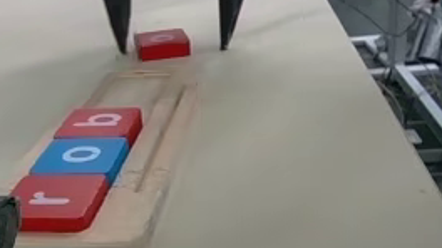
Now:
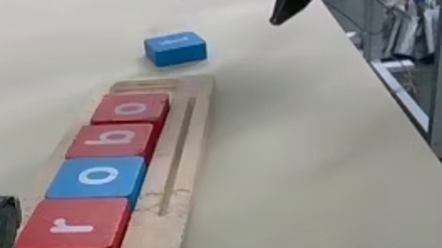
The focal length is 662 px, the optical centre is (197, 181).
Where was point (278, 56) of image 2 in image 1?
[275, 47]
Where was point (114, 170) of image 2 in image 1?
[97, 149]
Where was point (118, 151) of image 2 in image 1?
[103, 132]
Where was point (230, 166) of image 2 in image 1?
[212, 149]
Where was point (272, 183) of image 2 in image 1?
[249, 165]
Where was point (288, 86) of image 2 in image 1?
[280, 76]
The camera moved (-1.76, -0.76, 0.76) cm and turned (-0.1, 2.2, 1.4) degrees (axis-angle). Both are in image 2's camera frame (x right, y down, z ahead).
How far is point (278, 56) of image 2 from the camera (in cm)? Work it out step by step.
Match in image 1: (275, 47)
Lens distortion: small
With the camera's turn undone = (275, 47) rotated by (0.1, -2.2, -1.4) degrees = (246, 45)
Disparity in x = 246 - 278 = -32 px
Pixels from centre = 246 - 197 = 49 px
Depth = (focal length · move right - pixels from centre · move ahead) / disparity = (662 · (-1.76) - 49 · 0.76) / (-32) = (-1165.12 - 37.24) / (-32) = -1202.36 / (-32) = 37.6 cm
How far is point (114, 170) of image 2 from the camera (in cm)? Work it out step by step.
Match in image 1: (97, 149)
Lens distortion: small
With the camera's turn undone = (97, 149) rotated by (0.1, -2.2, -1.4) degrees = (70, 150)
Disparity in x = 70 - 114 = -44 px
Pixels from centre = 70 - 197 = -127 px
Depth = (focal length · move right - pixels from centre · move ahead) / disparity = (662 · (-1.76) - (-127) · 0.76) / (-44) = (-1165.12 - (-96.52)) / (-44) = -1068.6 / (-44) = 24.3 cm
